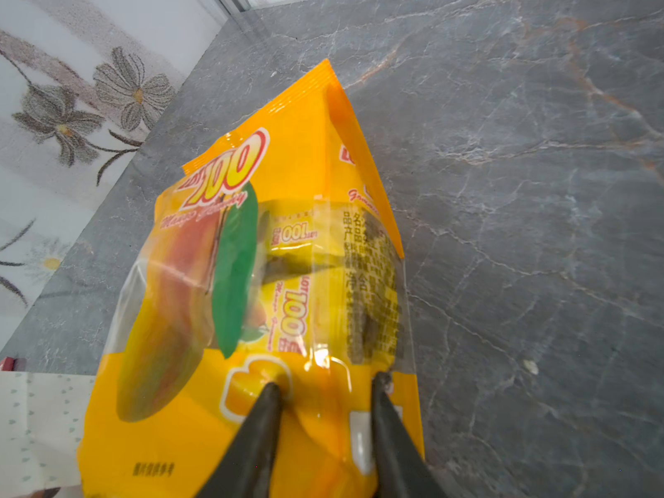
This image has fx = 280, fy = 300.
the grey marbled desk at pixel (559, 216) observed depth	11.8 centimetres
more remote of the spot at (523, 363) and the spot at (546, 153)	the spot at (546, 153)
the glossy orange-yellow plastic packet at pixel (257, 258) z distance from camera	10.2 centimetres
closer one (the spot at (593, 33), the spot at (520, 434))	the spot at (520, 434)
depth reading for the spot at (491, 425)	10.6 centimetres
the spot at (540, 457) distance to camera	9.7 centimetres
